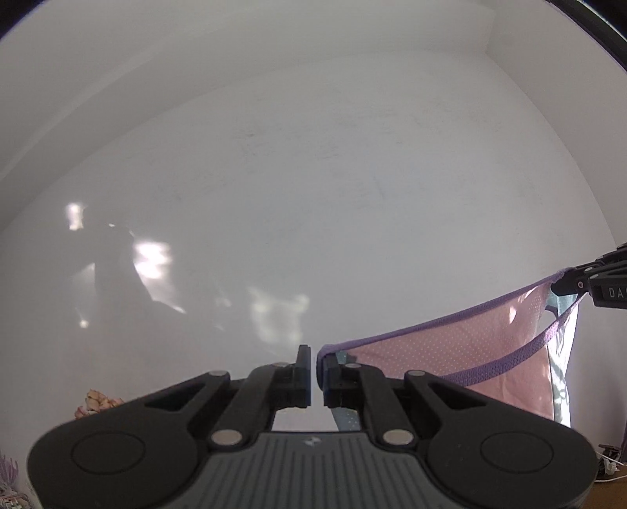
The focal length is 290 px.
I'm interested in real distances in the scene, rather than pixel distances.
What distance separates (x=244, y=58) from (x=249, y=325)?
1.190 m

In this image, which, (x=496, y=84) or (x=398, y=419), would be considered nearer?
(x=398, y=419)

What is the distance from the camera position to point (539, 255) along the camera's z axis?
0.789 m

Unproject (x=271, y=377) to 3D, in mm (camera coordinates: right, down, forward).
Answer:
(-14, 32, 95)

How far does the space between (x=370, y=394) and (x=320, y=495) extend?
0.138ft

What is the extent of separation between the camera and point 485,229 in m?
0.834

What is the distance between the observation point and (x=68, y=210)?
3.573 ft

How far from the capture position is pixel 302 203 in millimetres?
920

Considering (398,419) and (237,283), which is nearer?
(398,419)

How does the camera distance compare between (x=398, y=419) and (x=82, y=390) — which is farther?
(x=82, y=390)

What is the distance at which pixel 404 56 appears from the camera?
1063mm

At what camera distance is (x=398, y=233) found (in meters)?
0.862

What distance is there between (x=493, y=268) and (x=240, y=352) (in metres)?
0.837

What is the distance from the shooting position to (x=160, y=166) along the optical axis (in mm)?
1039

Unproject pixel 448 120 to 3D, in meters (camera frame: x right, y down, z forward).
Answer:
(0.546, -0.658, 0.944)

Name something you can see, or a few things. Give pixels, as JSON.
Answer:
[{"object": "pink cloth", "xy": [450, 352]}]

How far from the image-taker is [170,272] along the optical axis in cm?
92.3

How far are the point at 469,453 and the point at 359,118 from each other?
1155 millimetres
